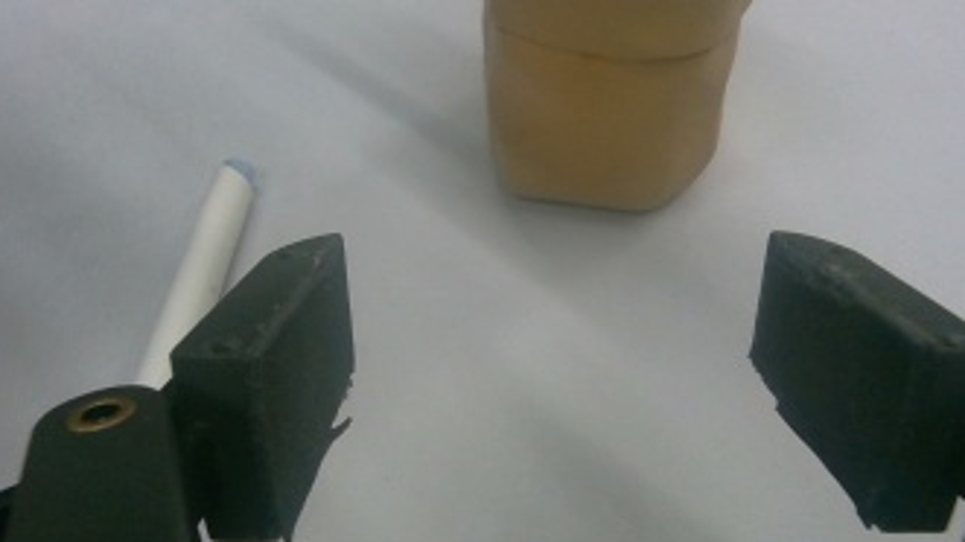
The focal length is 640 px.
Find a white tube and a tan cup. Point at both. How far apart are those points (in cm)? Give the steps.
White tube: at (199, 284), depth ~ 16.8 cm
Tan cup: at (610, 45), depth ~ 14.0 cm
Offset across the image ~ 11.7 cm
Depth offset = 16.8 - 14.0 = 2.8 cm
Total distance = sqrt(offset across the image**2 + depth offset**2) = sqrt(11.7**2 + 2.8**2) = 12.0 cm
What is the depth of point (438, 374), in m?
0.162
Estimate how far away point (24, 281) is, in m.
0.183
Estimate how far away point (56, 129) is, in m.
0.221
